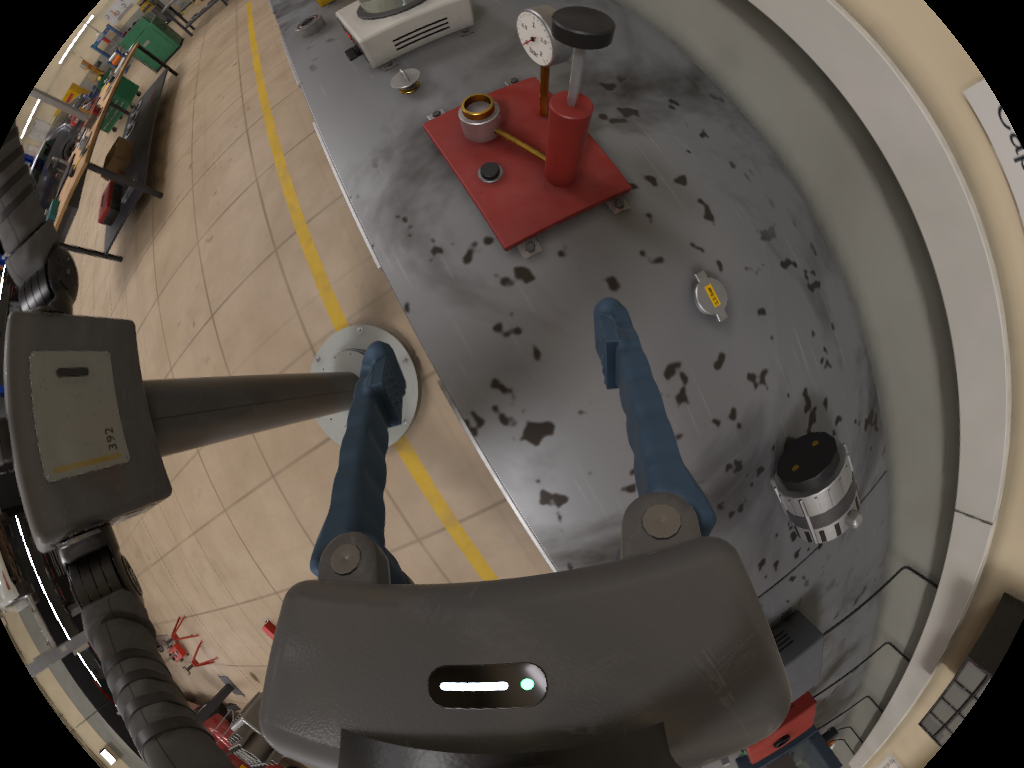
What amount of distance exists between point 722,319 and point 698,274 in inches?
2.63

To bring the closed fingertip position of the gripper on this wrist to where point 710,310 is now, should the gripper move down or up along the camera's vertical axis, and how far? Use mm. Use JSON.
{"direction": "up", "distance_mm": 75}

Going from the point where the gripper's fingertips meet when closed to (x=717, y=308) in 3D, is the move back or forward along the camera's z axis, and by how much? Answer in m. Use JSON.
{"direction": "forward", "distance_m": 0.204}

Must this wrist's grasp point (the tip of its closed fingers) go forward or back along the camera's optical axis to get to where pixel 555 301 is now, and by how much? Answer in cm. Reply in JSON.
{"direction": "forward", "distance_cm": 24.1}

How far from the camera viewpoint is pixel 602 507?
426mm

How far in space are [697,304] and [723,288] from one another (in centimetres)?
4.8

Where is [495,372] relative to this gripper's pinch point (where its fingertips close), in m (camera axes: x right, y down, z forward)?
(-0.012, 0.006, 0.249)

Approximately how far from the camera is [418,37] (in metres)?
0.373

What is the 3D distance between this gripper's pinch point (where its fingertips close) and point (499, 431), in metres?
0.265

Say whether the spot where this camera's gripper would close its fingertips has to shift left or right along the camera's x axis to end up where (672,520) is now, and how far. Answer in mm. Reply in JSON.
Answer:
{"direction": "right", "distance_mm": 45}

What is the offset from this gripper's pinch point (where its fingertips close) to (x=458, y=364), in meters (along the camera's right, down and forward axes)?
(-0.059, -0.005, 0.251)

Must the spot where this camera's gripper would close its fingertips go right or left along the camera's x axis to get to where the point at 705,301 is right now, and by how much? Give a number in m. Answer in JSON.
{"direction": "right", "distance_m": 0.259}

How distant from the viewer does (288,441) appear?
1393mm

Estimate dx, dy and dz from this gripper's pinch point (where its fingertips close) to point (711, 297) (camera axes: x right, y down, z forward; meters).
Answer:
(0.268, -0.092, 0.204)

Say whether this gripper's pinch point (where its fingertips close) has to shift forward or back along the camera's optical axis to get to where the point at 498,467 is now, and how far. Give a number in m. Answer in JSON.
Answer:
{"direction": "forward", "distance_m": 0.254}

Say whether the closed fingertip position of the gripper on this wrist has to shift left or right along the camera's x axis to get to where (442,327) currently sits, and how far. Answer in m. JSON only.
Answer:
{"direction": "left", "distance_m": 0.080}

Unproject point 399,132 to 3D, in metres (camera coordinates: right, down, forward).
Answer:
(-0.178, -0.398, 0.414)

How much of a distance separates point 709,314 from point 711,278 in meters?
0.049

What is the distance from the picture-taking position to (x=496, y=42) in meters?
0.395

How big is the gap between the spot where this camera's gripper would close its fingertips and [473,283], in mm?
271
